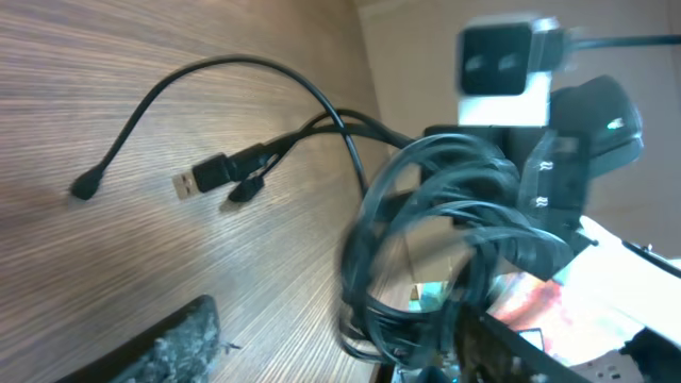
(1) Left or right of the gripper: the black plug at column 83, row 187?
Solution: left
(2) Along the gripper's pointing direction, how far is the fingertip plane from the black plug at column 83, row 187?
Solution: approximately 95mm
